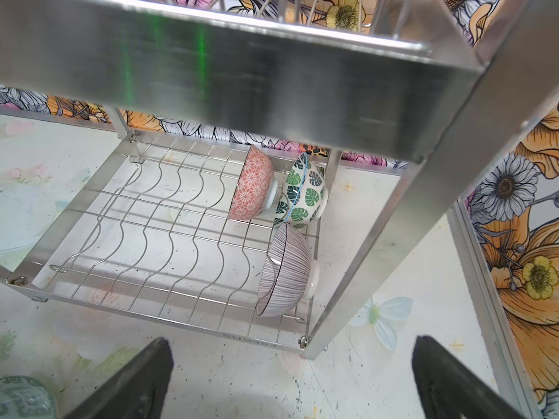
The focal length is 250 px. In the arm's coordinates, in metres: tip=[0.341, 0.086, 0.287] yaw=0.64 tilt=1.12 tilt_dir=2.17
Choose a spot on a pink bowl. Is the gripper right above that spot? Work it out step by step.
Pink bowl: pixel (258, 172)
Where the gripper would land: (270, 393)
Error right in the image ≈ -0.031 m
Error up in the image ≈ 0.235 m
Image right, in the arm's axes = (cos(yaw), sin(yaw)) = (cos(0.64), sin(0.64)) = (0.802, 0.597)
Image up, in the arm's axes = (-sin(yaw), cos(yaw)) = (-0.597, 0.802)
Move = error right * image right + error up * image up = -0.031 * (0.802, 0.597) + 0.235 * (-0.597, 0.802) = (-0.165, 0.170) m
Target = tip + move = (0.341, 0.086) + (-0.165, 0.170) = (0.176, 0.256) m
Length of the move = sqrt((-0.165)^2 + 0.170^2) = 0.237 m
Lined up (within 0.02 m)? 0.237 >= 0.02, so no
